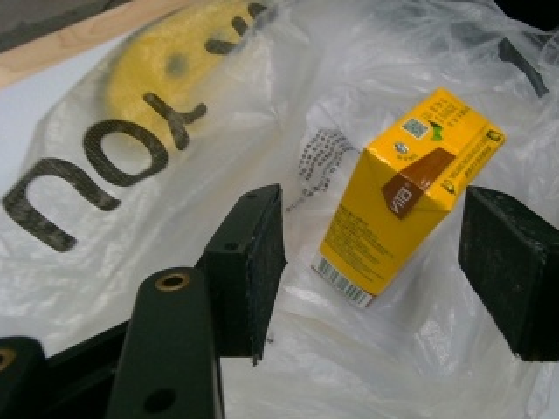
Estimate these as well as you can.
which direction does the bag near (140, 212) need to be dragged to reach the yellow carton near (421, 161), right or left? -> right
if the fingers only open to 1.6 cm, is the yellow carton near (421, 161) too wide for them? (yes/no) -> yes
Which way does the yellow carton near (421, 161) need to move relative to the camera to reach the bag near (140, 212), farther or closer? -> farther
